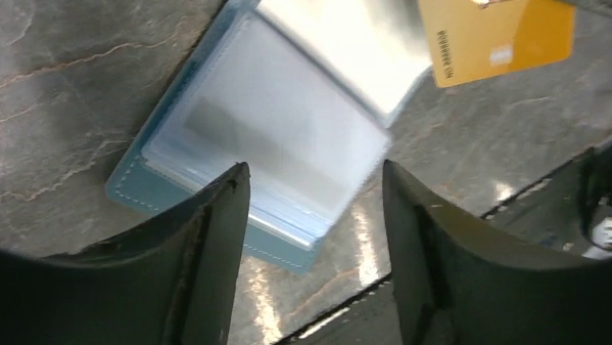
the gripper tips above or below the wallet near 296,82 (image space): below
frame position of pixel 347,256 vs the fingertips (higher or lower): lower
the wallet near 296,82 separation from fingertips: 4 cm
